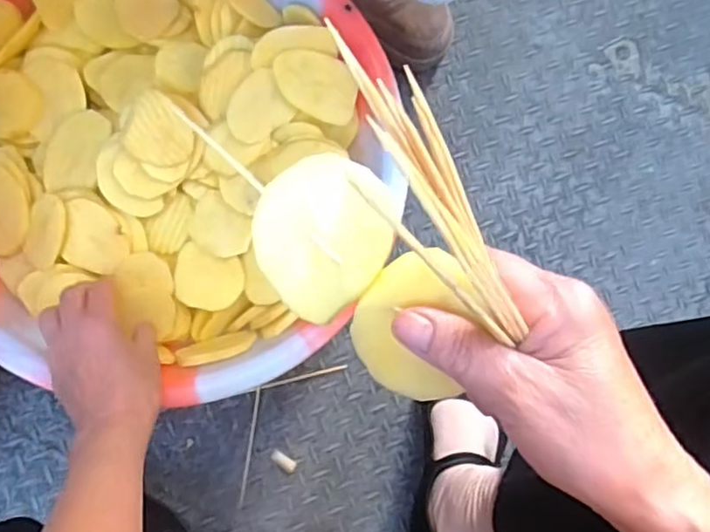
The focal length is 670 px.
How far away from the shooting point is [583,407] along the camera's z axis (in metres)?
0.250

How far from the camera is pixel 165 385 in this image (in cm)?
52.6

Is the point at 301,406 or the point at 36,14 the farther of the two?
the point at 301,406

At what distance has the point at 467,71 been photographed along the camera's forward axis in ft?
2.411

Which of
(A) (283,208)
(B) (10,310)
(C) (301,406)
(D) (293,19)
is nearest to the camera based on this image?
(A) (283,208)

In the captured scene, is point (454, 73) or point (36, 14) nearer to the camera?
point (36, 14)

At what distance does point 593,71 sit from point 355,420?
0.467 m

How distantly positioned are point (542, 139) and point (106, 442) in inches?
21.79

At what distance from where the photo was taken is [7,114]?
1.844 ft

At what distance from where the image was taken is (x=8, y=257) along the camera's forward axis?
0.553 metres

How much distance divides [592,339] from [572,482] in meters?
0.054

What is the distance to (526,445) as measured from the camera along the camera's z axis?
26.1 cm

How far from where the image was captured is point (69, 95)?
1.874 ft

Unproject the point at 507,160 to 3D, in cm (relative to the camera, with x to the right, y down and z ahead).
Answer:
(16.5, -11.4, 73.4)

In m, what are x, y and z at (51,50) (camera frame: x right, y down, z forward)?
(-0.269, -0.192, 0.582)

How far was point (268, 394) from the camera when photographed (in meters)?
0.663

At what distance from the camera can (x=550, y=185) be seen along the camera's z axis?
741mm

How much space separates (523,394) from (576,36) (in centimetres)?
61.9

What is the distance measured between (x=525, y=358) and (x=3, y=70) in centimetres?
51.8

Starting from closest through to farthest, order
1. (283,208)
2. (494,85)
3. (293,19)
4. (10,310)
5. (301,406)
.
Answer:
(283,208), (10,310), (293,19), (301,406), (494,85)

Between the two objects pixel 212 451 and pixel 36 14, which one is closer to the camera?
pixel 36 14

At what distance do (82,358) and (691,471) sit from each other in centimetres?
37.6

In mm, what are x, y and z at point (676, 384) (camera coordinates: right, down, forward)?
(188, 69, 402)
